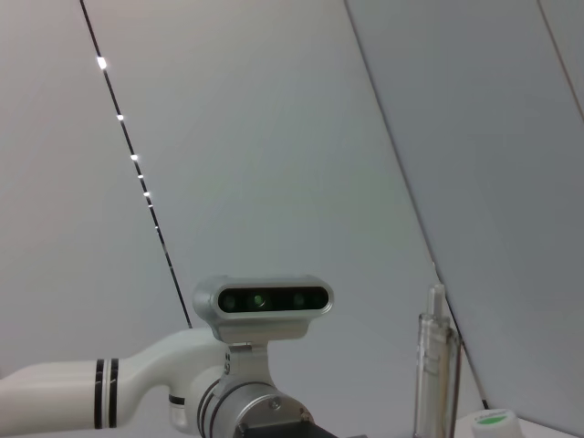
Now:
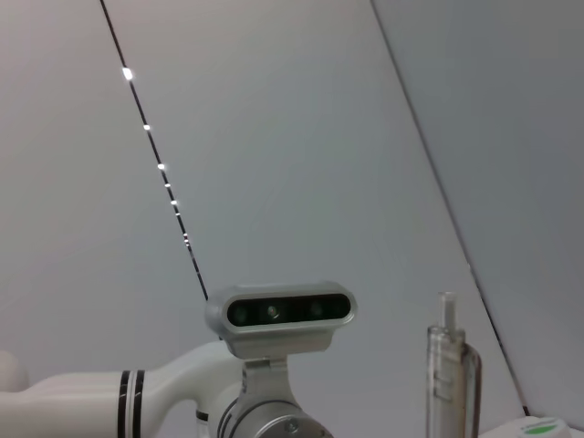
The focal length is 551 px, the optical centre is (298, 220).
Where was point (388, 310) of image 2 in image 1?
[355, 306]
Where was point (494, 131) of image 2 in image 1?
[461, 135]
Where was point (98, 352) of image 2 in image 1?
[65, 343]
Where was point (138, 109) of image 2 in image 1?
[111, 98]
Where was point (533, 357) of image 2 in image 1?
[492, 353]
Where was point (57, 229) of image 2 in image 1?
[27, 218]
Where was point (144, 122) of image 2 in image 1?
[118, 112]
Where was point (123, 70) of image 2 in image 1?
[97, 59]
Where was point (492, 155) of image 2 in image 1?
[459, 158]
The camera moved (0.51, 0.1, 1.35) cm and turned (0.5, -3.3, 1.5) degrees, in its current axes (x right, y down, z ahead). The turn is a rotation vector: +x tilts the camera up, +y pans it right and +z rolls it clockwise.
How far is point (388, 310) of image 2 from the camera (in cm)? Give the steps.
In image 1: (355, 306)
Lens distortion: small
Corrected for the turn = (355, 306) rotated by (-0.5, 3.3, -1.5) degrees = (390, 310)
Parallax in x = 390 − 388 = 2 px, too small to triangulate
Estimated depth ≈ 84.3 cm
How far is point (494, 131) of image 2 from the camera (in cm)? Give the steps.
In image 1: (461, 135)
Lens distortion: small
Corrected for the turn = (461, 135) rotated by (-0.5, 3.3, -1.5) degrees = (494, 134)
Parallax in y = 134 − 131 = 3 px, too small to triangulate
Estimated depth ≈ 71.0 cm
